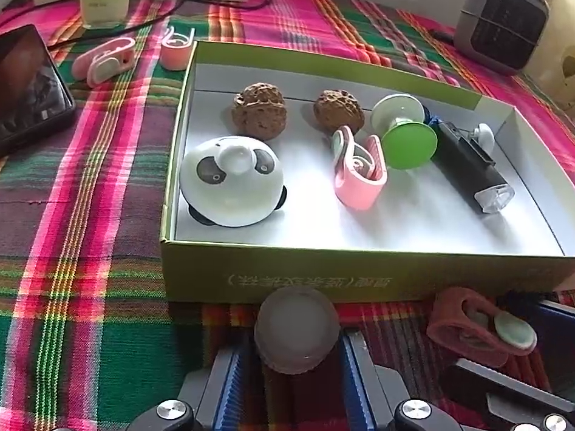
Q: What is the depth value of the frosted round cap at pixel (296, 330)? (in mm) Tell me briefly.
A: The depth of the frosted round cap at pixel (296, 330) is 116 millimetres.
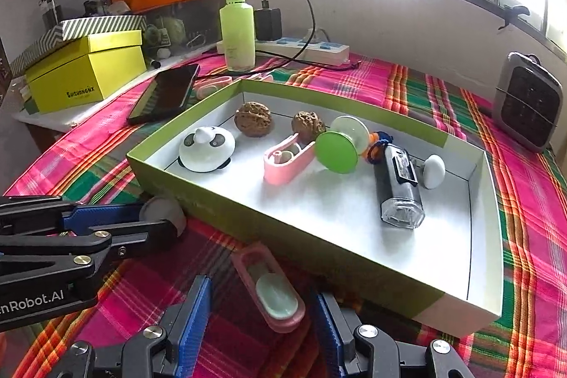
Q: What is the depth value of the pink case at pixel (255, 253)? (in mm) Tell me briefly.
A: The depth of the pink case at pixel (255, 253) is 123 millimetres.
